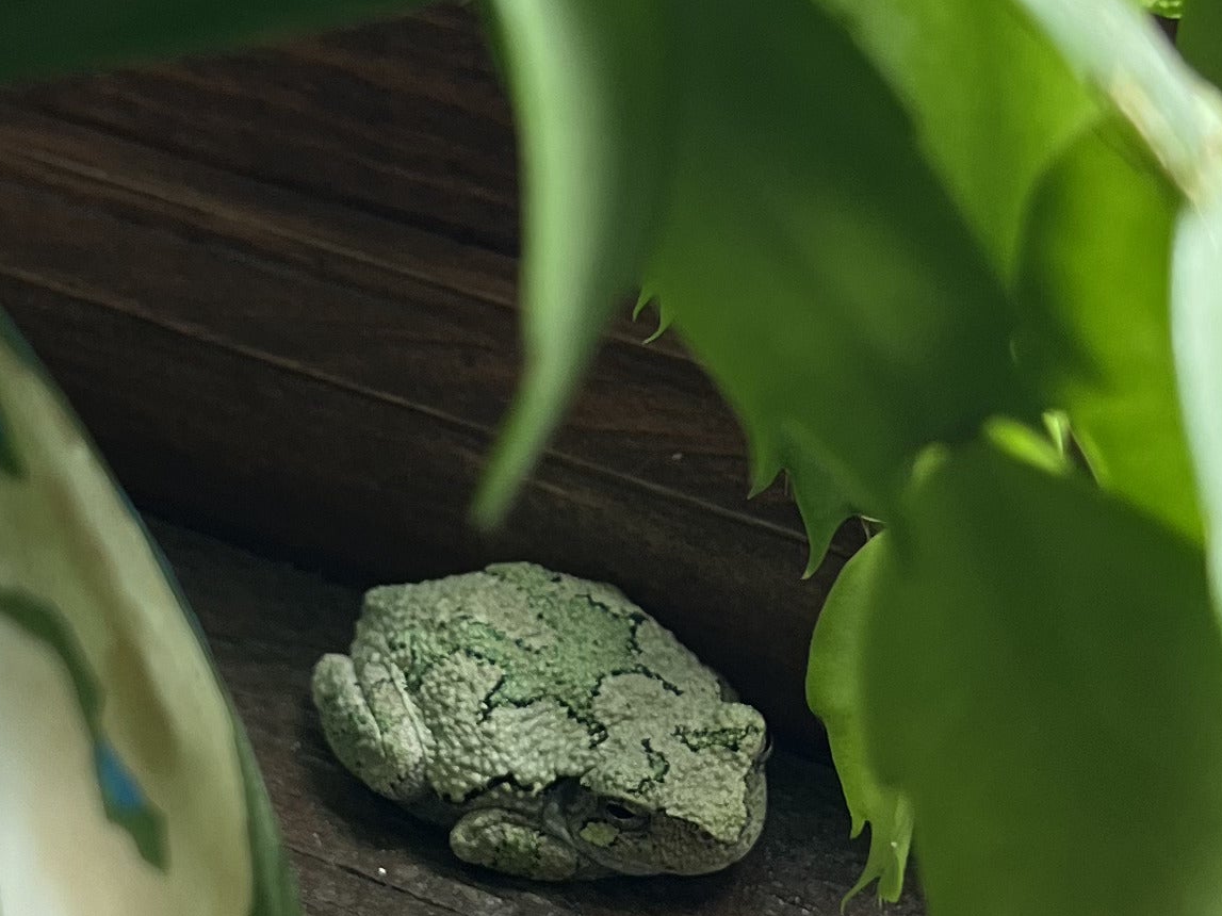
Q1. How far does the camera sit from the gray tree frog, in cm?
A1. 39.9 cm

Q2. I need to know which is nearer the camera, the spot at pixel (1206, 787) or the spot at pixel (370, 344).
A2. the spot at pixel (1206, 787)

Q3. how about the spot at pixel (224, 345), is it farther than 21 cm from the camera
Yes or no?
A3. yes

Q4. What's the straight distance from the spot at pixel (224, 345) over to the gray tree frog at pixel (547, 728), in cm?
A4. 7.2 cm

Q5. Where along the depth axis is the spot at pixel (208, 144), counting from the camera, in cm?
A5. 45.2 cm

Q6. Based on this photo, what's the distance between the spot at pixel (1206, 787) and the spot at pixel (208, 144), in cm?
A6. 21.1 cm

